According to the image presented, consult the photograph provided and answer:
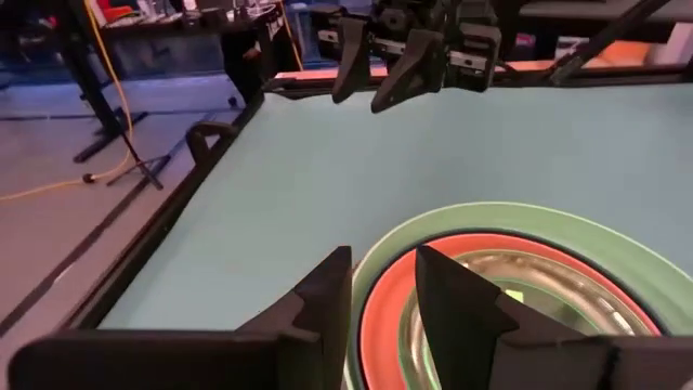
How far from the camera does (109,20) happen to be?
6.141 feet

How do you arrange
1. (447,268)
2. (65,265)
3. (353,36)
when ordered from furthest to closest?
(65,265), (353,36), (447,268)

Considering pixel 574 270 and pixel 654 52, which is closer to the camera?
pixel 574 270

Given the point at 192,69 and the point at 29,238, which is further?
the point at 192,69

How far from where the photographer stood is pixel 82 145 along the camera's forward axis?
2490mm

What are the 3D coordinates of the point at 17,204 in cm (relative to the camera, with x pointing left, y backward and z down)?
(192.4, -201.2, 3.3)

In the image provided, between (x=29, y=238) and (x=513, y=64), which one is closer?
(x=513, y=64)

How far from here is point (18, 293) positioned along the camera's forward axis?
149.2 cm

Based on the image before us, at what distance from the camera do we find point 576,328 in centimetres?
24.6

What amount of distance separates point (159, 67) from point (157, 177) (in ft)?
5.887

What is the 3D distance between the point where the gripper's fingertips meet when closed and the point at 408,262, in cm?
17.8

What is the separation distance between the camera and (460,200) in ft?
1.300

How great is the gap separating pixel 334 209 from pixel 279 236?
0.227 feet

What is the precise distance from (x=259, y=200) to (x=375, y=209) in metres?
0.144

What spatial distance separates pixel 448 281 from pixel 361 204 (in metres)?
0.329

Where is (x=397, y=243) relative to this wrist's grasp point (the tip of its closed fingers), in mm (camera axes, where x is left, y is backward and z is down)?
(-31, -191, 19)

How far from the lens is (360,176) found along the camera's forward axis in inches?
17.72

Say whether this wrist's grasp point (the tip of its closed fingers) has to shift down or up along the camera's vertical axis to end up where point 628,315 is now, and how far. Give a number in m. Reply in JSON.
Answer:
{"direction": "down", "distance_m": 0.061}

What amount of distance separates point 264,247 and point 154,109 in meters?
2.956

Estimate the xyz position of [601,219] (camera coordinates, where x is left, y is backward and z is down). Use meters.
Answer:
(-0.256, -0.353, 0.021)

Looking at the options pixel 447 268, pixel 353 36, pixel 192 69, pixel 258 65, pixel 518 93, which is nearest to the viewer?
pixel 447 268

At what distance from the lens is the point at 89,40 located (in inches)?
71.92

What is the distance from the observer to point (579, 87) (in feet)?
1.910

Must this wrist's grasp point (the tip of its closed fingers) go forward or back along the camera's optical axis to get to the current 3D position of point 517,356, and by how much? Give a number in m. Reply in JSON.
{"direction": "back", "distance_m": 0.057}

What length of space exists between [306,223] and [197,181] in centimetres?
18.4

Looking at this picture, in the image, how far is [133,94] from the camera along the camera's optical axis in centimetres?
313.4

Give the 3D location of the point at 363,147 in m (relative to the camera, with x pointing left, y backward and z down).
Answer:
(-0.019, -0.504, -0.073)
